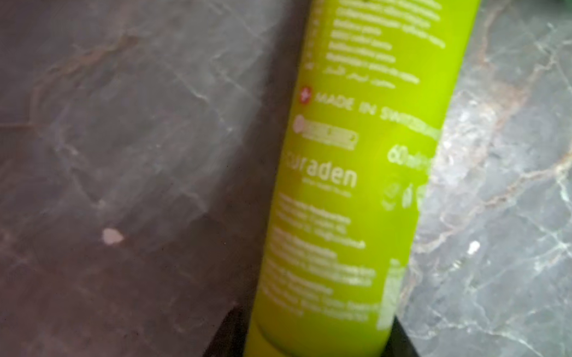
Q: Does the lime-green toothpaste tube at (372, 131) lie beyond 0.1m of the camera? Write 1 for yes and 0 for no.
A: 0
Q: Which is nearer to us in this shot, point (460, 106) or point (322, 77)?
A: Point (322, 77).
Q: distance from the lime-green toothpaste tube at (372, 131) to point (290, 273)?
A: 0.032m.
